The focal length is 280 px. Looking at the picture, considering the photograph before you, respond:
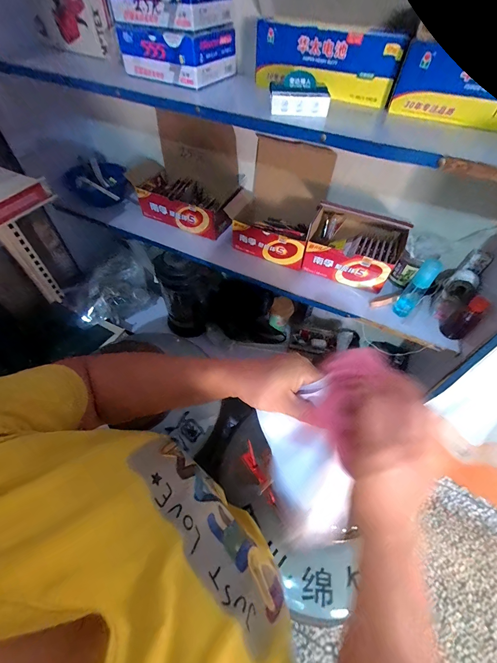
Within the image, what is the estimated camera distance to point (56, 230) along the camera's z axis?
82.8 centimetres

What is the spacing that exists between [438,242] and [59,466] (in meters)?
0.767

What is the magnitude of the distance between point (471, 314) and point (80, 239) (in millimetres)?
1018

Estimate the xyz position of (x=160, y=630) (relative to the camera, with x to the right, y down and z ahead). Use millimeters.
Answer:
(-52, 176, 166)

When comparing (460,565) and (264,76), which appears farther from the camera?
(460,565)

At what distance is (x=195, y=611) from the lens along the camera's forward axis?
7.28 inches

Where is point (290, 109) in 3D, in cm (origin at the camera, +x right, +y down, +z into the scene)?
(6.7, -35.3, 44.6)

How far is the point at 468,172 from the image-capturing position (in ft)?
1.221

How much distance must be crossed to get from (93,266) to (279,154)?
2.188 feet

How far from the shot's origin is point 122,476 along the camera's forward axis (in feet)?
0.736

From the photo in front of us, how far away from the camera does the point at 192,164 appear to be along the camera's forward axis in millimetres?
854

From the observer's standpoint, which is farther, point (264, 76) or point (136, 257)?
point (136, 257)

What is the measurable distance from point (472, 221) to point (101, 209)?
97.0cm

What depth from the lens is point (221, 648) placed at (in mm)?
178

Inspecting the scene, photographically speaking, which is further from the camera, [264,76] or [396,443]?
[264,76]

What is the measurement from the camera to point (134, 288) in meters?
0.926

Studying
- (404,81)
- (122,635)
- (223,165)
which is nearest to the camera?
(122,635)

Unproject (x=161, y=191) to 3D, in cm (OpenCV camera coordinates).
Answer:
(-23.9, -38.6, 77.7)

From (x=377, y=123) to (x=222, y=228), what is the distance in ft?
1.401

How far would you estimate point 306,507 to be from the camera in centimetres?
33.2

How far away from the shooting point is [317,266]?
26.84 inches

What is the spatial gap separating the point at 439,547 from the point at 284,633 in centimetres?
134.4

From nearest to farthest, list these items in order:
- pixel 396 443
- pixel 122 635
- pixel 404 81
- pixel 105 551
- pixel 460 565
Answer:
pixel 122 635
pixel 105 551
pixel 396 443
pixel 404 81
pixel 460 565
